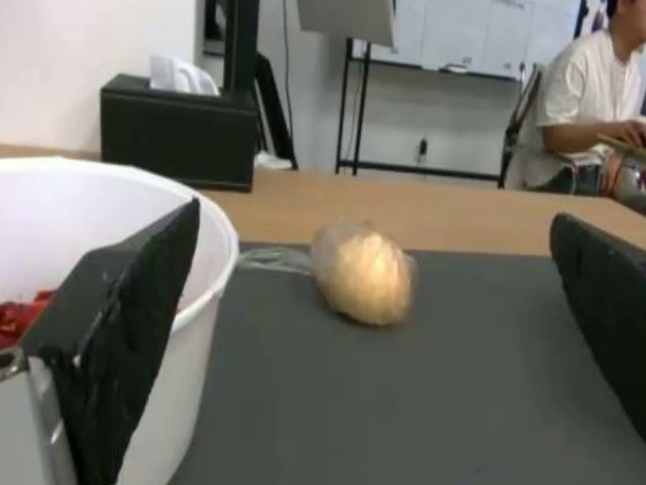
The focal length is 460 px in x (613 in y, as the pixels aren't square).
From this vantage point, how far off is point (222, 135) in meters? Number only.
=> 0.636
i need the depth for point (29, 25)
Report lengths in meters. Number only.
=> 0.658
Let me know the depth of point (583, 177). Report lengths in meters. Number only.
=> 1.914
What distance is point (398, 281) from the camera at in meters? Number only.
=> 0.412
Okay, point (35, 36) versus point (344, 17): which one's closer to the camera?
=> point (35, 36)
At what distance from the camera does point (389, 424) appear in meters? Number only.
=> 0.330
